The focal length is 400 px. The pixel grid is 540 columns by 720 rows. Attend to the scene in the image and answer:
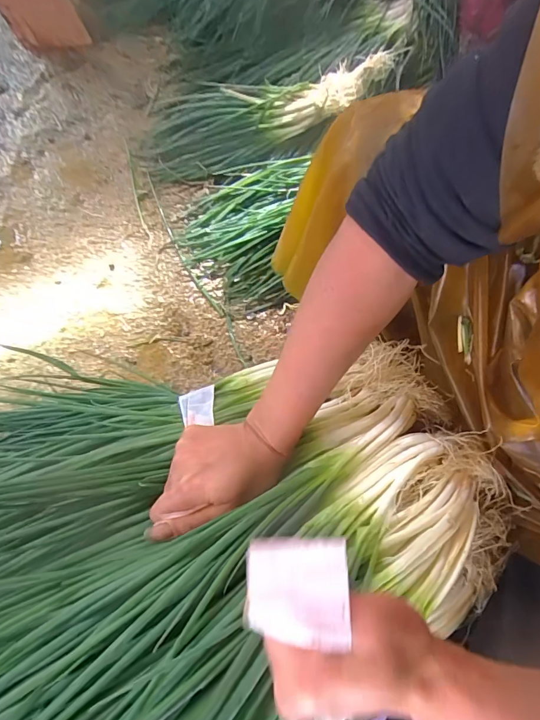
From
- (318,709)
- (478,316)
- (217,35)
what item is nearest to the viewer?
(318,709)

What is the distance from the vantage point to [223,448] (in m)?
0.334

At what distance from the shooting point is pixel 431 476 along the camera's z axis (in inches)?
13.04

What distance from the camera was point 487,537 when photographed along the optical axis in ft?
1.079

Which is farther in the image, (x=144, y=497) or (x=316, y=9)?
(x=316, y=9)

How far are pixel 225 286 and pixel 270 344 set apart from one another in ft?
0.488

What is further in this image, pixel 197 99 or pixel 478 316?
pixel 197 99

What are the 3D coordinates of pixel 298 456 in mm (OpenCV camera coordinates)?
(30, 92, 356)

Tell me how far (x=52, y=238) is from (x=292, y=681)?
952 mm

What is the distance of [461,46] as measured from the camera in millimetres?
879

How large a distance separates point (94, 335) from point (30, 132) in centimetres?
51.7

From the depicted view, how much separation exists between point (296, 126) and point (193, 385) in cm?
52.8

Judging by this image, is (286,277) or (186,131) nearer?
(286,277)

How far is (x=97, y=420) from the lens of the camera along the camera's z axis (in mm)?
427

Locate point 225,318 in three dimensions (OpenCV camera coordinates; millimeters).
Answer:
(-71, -70, 803)

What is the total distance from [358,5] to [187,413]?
0.916 meters

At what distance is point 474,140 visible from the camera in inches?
8.32

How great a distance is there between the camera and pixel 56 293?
869 mm

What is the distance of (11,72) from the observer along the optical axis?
1.112m

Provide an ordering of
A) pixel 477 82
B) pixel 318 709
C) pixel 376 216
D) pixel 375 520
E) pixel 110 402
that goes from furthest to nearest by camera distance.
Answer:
pixel 110 402, pixel 375 520, pixel 376 216, pixel 477 82, pixel 318 709

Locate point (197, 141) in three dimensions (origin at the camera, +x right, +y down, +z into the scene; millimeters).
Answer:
(-126, -426, 884)

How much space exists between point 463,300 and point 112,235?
74.9 cm

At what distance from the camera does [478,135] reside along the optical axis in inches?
8.27
